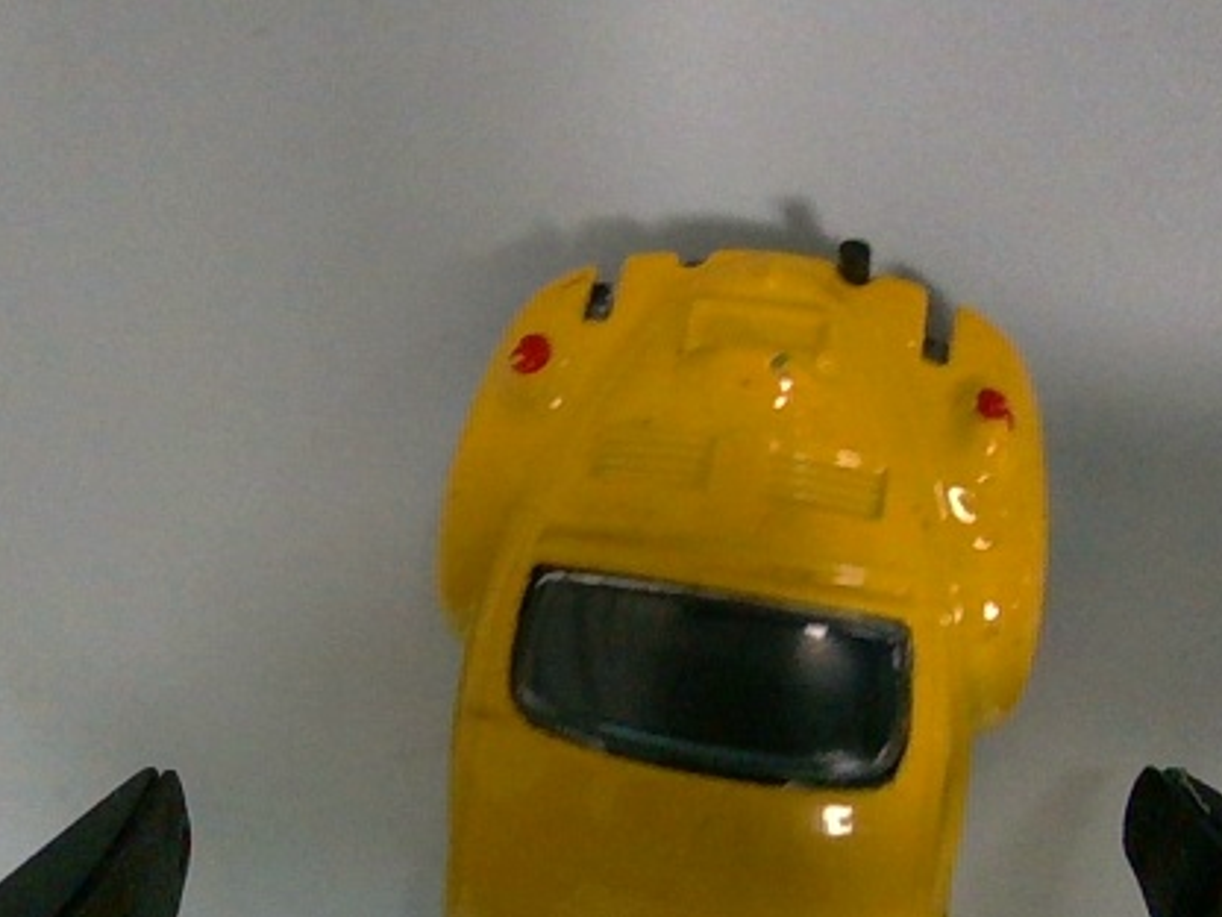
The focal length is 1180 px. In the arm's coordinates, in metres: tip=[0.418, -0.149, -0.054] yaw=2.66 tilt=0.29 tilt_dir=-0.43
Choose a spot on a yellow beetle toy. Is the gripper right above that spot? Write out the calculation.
Yellow beetle toy: at (727, 750)
Spot straight below the gripper: (636, 778)
Error right in the picture ~ 0.008 m
Error up in the picture ~ 0.019 m
Picture right, in the arm's axes = (cos(yaw), sin(yaw)) = (cos(2.66), sin(2.66)) = (-0.886, 0.463)
Picture up, in the arm's axes = (-sin(yaw), cos(yaw)) = (-0.463, -0.886)
Move = error right * picture right + error up * picture up = 0.008 * (-0.886, 0.463) + 0.019 * (-0.463, -0.886) = (-0.016, -0.013) m
Goal = tip + move = (0.418, -0.149) + (-0.016, -0.013) = (0.402, -0.162) m
Length of the move = sqrt((-0.016)**2 + (-0.013)**2) = 0.021 m
Lined up (within 0.02 m)? 0.021 >= 0.02, so no
